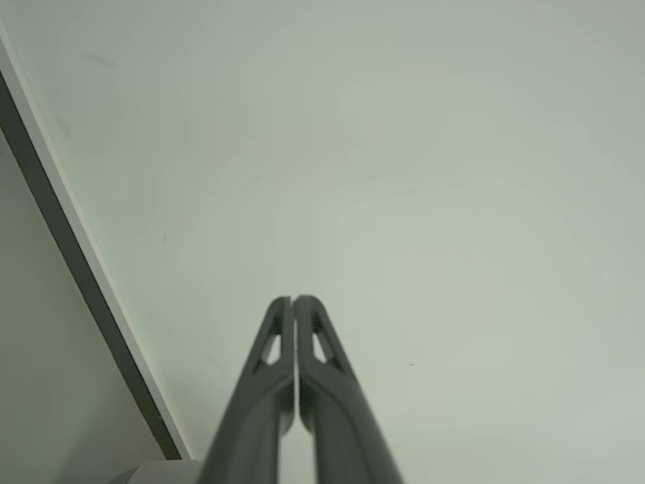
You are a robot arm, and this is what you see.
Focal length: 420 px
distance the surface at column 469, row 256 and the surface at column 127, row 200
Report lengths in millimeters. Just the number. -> 572
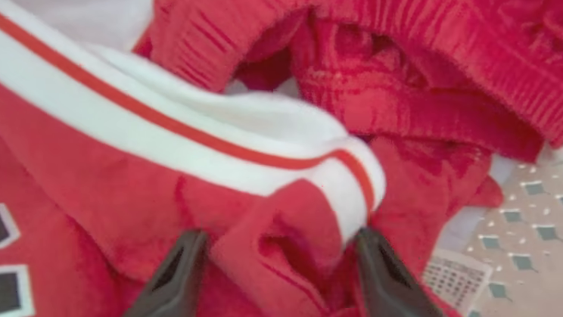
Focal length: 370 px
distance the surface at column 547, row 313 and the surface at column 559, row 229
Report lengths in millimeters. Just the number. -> 25
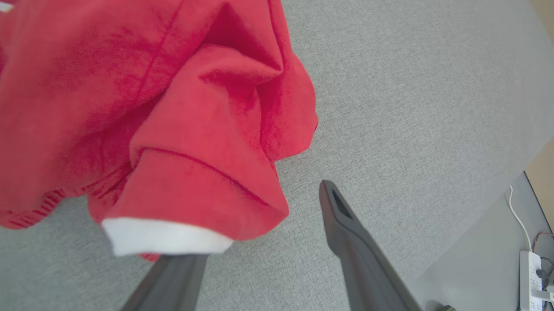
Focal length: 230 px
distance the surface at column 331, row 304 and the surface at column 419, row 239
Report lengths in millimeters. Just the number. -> 97
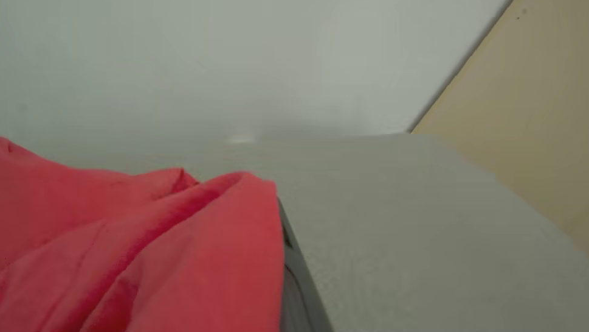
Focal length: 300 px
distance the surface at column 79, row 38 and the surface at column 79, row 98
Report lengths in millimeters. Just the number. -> 96
